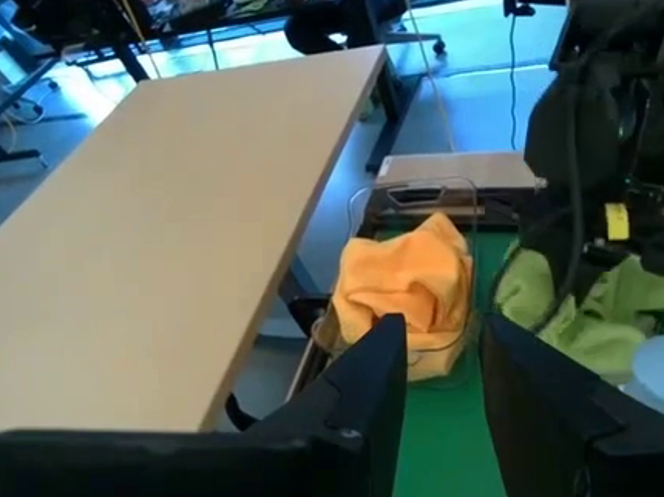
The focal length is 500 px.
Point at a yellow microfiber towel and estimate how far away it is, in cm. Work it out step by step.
Location: (405, 275)
Edges: (390, 240), (428, 377)
Span in the image = √((428 - 390)² + (377 - 240)²) = 142 px
True span ≈ 15.6 cm
Distance = focal length · true span / span in the image = 500 · 15.6 / 142 = 54.9 cm
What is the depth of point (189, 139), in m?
1.084
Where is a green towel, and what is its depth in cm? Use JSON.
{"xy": [599, 331], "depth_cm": 45.7}
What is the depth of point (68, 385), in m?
0.705
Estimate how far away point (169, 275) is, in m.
0.802
